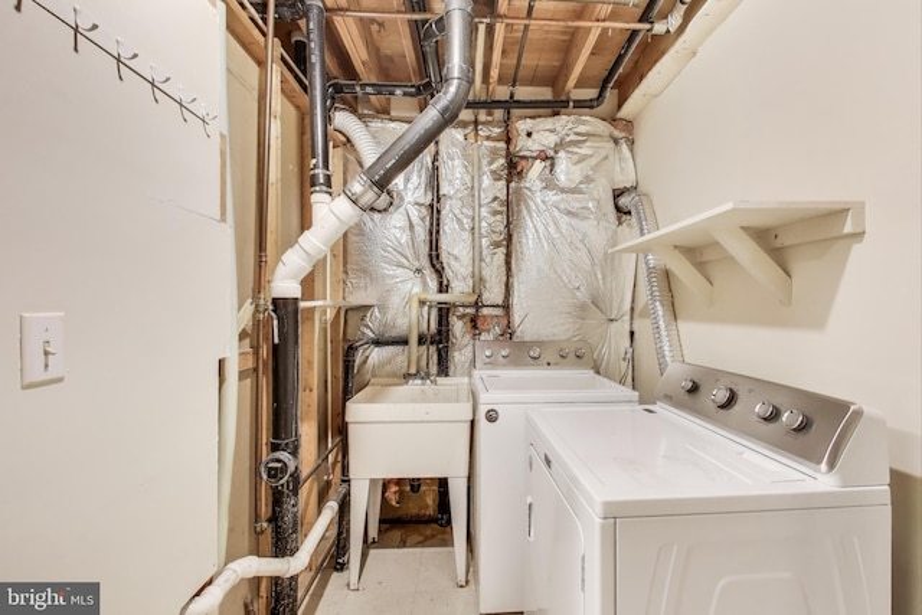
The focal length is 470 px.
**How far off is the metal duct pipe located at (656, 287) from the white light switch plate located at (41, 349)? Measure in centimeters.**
Approximately 177.3 cm.

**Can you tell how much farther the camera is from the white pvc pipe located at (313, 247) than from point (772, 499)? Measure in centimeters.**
Approximately 50.6 cm.

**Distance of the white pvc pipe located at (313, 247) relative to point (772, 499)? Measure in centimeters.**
Approximately 128.8 cm.

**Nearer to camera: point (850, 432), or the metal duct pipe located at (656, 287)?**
Point (850, 432).

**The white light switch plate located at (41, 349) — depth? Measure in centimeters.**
Approximately 76.6 cm.

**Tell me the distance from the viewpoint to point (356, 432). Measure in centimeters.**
Approximately 173.2 cm.

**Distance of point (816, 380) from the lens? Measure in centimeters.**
Approximately 117.4 cm.

